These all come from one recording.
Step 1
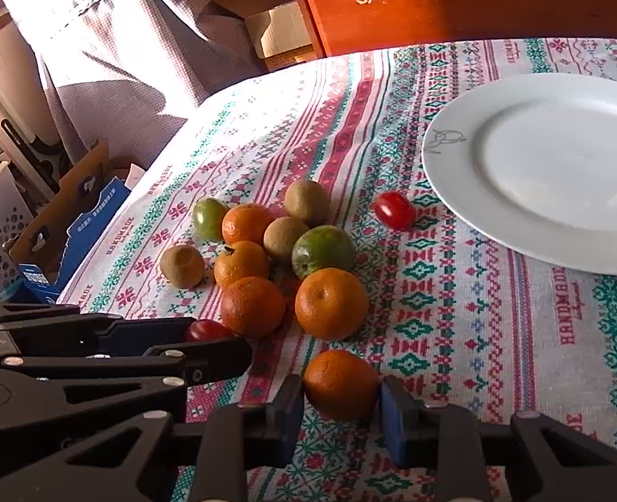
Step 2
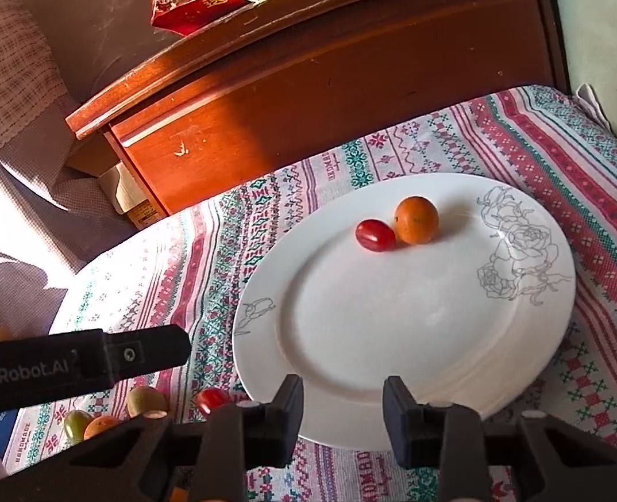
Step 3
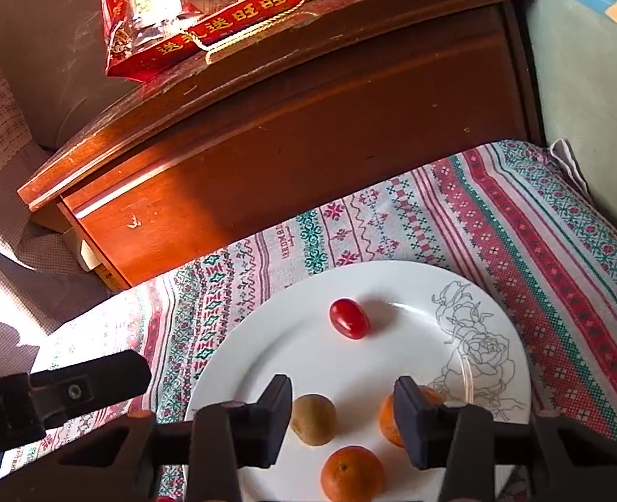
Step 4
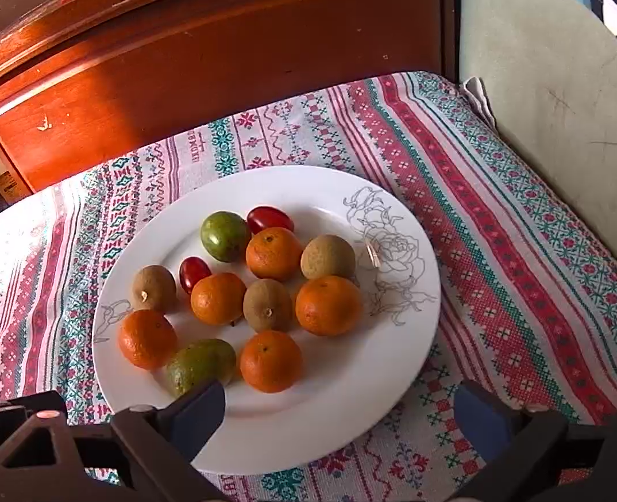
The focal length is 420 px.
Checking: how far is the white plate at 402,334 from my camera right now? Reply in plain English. 0.203 meters or so.
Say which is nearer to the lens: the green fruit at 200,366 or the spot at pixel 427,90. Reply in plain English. The green fruit at 200,366, by the look of it.
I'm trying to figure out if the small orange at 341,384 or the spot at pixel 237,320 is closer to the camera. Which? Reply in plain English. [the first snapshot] The small orange at 341,384 is closest.
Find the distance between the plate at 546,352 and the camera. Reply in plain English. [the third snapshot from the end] It's roughly 0.166 meters from the lens.
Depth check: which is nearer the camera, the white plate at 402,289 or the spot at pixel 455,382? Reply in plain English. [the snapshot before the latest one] Closer: the spot at pixel 455,382
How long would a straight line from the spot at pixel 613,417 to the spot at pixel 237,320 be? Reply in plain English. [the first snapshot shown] Just about 0.171 meters.
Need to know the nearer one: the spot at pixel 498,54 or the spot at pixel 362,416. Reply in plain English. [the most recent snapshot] The spot at pixel 362,416 sits closer.
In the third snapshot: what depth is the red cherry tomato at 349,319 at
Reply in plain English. 0.255 meters.
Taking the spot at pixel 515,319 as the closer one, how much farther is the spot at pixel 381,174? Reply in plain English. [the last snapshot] About 0.101 meters further away.
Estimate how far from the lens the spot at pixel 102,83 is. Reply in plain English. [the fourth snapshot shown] Roughly 0.322 meters from the viewpoint.
